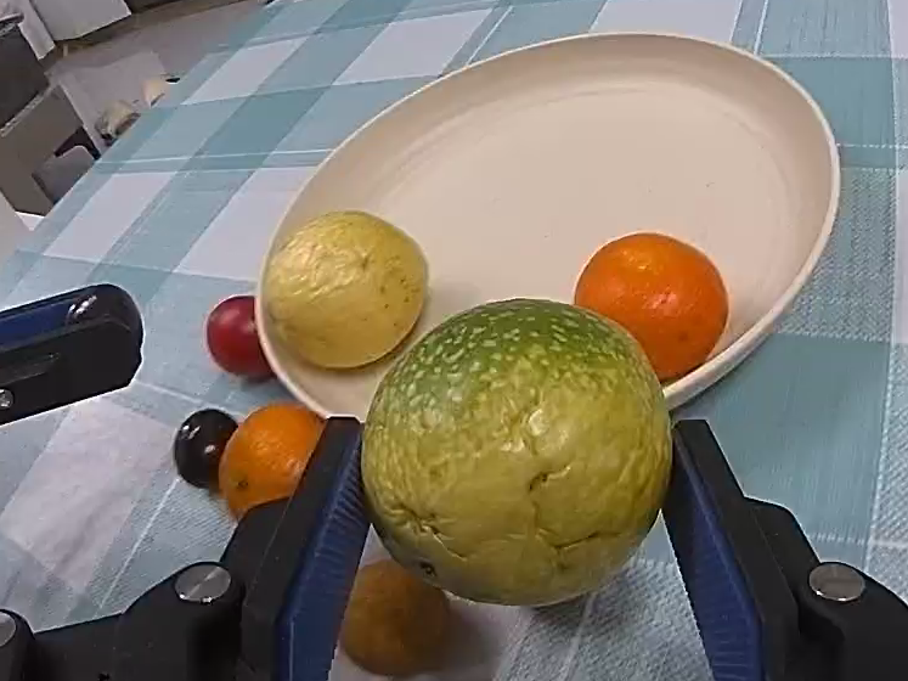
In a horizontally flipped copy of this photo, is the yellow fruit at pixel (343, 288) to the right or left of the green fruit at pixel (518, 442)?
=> right
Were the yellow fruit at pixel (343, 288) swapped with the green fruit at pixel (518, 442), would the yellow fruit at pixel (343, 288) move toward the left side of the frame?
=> no
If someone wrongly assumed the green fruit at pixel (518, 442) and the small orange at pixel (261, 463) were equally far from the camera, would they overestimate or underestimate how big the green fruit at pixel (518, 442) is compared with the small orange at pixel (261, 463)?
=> overestimate
